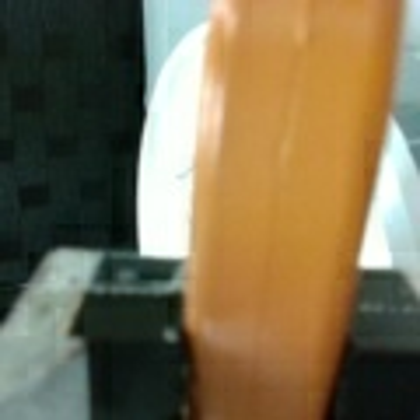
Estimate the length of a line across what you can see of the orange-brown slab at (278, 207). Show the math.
Actual span: about 1.5 cm
Endpoints: (195, 199), (362, 216)
Span in pixels = sqrt((362 - 195)^2 + (216 - 199)^2) = 168 px
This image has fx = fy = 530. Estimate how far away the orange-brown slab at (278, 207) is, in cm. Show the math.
Depth = focal length * actual span / span in pixels = 530 * 1.5 / 168 = 4.7 cm
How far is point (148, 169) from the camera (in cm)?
37.6
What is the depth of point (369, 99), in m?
0.043
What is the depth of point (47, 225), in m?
0.699
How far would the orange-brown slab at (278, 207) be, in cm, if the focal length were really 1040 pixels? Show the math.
Depth = focal length * actual span / span in pixels = 1040 * 1.5 / 168 = 9.3 cm
